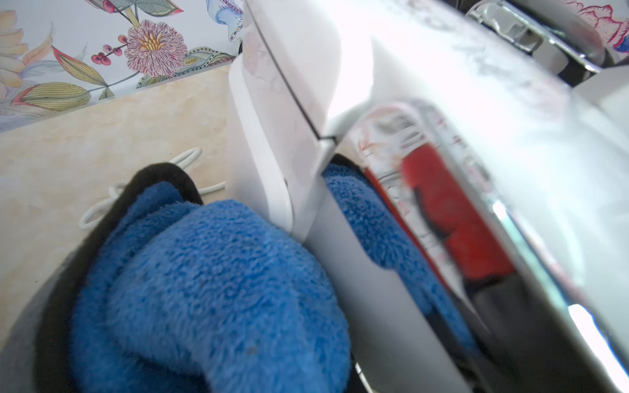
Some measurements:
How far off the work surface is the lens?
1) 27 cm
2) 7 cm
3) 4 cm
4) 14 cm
1) 27 cm

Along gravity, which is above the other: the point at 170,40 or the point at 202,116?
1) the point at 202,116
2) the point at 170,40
2) the point at 170,40

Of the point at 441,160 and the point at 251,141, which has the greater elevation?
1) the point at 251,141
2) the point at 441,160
2) the point at 441,160

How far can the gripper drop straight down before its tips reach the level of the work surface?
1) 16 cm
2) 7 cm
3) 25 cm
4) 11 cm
1) 16 cm

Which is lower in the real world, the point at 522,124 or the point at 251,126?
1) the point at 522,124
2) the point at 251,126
2) the point at 251,126

